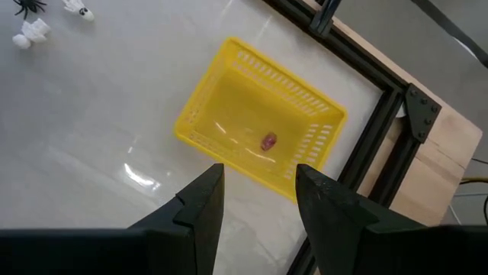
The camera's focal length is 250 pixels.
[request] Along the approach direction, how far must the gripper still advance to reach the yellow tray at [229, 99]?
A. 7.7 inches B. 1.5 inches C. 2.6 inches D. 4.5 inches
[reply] A
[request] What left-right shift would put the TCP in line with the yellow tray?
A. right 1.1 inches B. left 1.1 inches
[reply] B
